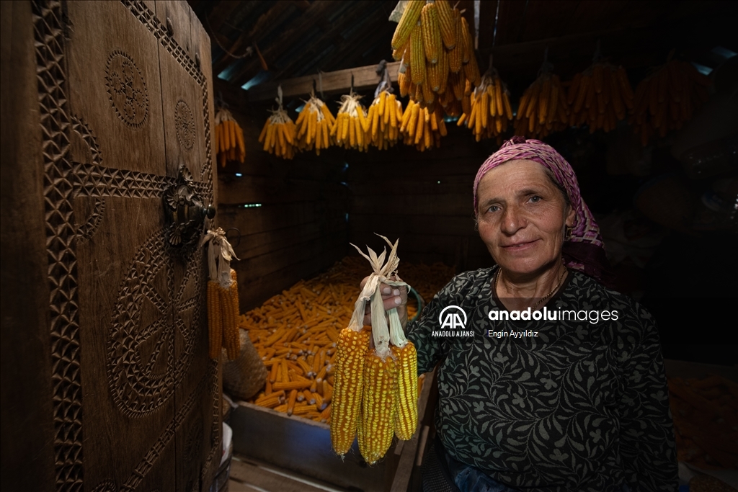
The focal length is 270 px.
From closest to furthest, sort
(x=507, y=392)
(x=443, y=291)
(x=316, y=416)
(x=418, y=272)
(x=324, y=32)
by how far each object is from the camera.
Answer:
(x=507, y=392) < (x=443, y=291) < (x=316, y=416) < (x=324, y=32) < (x=418, y=272)

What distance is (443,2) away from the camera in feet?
6.27

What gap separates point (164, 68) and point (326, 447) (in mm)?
2645

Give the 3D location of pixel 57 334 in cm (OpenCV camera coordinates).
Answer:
(-88, 25, 77)

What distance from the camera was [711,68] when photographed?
2.74 m

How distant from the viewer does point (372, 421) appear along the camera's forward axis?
96 cm

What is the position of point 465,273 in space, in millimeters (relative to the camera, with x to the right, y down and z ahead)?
(548, 156, 1546)

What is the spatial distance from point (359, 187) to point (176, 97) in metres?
4.16

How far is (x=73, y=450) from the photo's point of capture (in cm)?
83

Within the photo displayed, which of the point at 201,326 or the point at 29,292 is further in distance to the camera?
the point at 201,326

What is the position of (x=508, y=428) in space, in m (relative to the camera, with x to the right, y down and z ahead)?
(0.59, 0.77, 1.15)

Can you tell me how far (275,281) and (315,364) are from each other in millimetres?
2174

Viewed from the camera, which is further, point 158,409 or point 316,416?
point 316,416

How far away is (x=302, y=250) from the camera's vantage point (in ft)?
17.0

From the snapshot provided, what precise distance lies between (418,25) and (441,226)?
400 cm

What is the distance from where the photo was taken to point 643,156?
3.27 meters

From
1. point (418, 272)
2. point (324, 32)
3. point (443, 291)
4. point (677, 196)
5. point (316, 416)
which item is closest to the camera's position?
point (443, 291)

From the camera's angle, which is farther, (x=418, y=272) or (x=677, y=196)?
(x=418, y=272)

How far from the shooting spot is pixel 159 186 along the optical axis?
47.7 inches

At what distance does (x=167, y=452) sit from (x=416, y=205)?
509 cm

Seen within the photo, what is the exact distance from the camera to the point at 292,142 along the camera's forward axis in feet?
11.7

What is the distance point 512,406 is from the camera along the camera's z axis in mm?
1159

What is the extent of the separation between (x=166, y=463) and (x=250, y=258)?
3.02m
